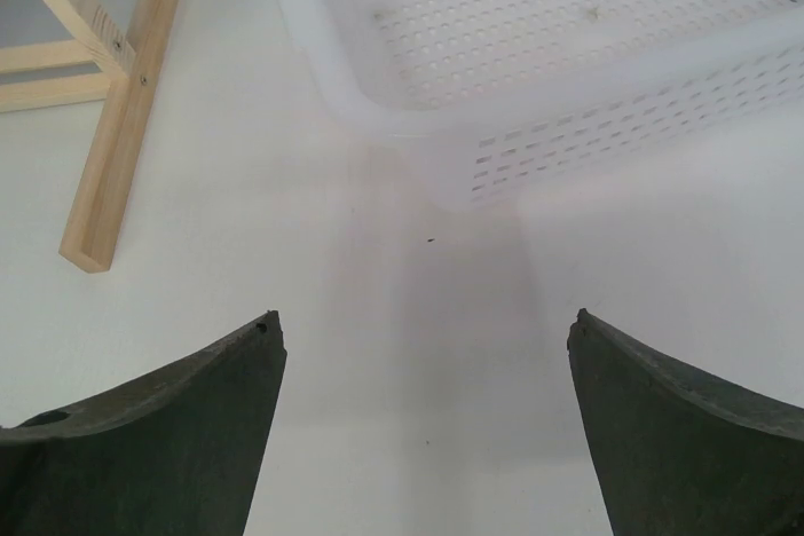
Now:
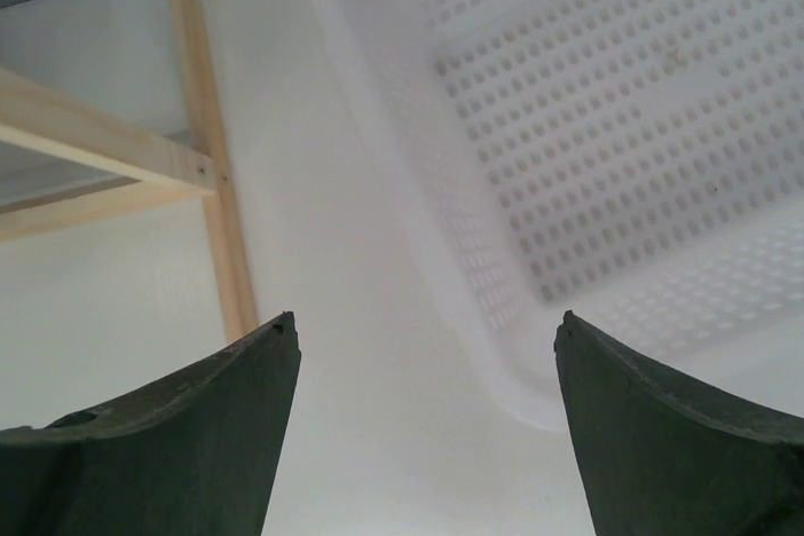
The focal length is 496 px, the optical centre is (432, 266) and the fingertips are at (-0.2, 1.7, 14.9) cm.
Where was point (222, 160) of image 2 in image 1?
[149, 67]
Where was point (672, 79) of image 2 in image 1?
[590, 25]
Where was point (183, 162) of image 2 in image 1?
[98, 21]
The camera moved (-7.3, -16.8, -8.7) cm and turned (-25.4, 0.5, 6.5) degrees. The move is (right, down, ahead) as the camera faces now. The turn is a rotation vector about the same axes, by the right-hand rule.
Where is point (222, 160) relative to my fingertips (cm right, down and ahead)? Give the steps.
Same point in image 1: (149, 67)
Lens distortion: small
With the camera's turn undone = (149, 67) rotated by (25.4, -0.5, -6.5) degrees = (1, -219)
Disparity in y = -219 - 160 = -379 px
Pixels from centre = -219 - 266 = -485 px
Depth = (focal length * move down - pixels from centre * move ahead) / disparity = (496 * (-16.8) - (-485) * (-8.7)) / (-379) = (-8332.8 - 4219.5) / (-379) = -12552.3 / (-379) = 33.1 cm
Right of the camera = (x - centre x) * depth / focal length = (222 - 432) * 33.1 / 496 = -14.0 cm
Down from the camera = (y - centre y) * depth / focal length = (160 - 266) * 33.1 / 496 = -7.1 cm
Offset = (right, down, depth) - fingertips = (-14.0, -7.1, 33.1) - (-0.2, 1.7, 14.9) = (-13.8, -8.8, 18.2) cm
Is that point where the fingertips would close? no
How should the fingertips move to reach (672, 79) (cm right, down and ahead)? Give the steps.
Same point in image 1: (590, 25)
Lens distortion: small
With the camera's turn undone = (590, 25) rotated by (25.4, -0.5, -6.5) degrees = (598, -380)
Disparity in y = -380 - 79 = -459 px
Pixels from centre = -380 - 266 = -646 px
Depth = (focal length * move down - pixels from centre * move ahead) / disparity = (496 * (-16.8) - (-646) * (-8.7)) / (-459) = (-8332.8 - 5620.2) / (-459) = -13953 / (-459) = 30.4 cm
Right of the camera: about 14.9 cm
Down from the camera: about -11.6 cm
Offset = (right, down, depth) - fingertips = (14.9, -11.6, 30.4) - (-0.2, 1.7, 14.9) = (15.1, -13.3, 15.5) cm
Is that point where the fingertips would close? no
